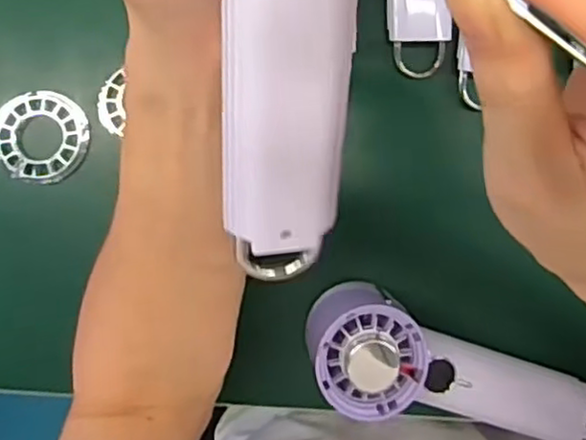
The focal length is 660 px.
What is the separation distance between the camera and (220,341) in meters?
0.358

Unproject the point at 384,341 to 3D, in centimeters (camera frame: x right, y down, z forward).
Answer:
(5.3, 6.6, 38.4)

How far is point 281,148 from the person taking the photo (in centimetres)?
21.1

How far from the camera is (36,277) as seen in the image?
46.7 cm

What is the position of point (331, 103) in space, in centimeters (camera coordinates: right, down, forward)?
(1.3, -3.8, 20.7)

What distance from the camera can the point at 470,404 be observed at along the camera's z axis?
0.406m

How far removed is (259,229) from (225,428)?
38.1 centimetres

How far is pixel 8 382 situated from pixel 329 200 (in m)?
0.308

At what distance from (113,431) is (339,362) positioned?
124 millimetres

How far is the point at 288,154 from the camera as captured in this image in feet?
0.698

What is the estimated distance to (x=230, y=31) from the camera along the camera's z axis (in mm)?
194

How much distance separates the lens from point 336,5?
0.186m

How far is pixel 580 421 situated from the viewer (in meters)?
0.411

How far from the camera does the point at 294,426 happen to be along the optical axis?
17.87 inches

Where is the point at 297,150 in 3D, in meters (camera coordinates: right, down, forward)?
(0.002, -0.023, 0.212)
